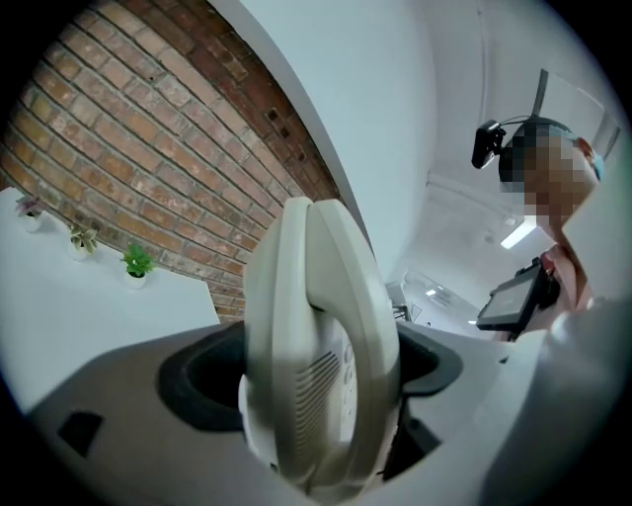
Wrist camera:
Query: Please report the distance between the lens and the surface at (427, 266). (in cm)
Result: 270.5 cm
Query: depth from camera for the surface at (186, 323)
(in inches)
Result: 11.3 in
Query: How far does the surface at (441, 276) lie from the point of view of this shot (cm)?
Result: 250.8 cm
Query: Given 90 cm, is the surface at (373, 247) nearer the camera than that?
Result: no
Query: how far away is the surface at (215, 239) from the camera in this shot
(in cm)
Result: 45.8 cm
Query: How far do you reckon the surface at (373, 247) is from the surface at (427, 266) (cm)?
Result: 241.7 cm
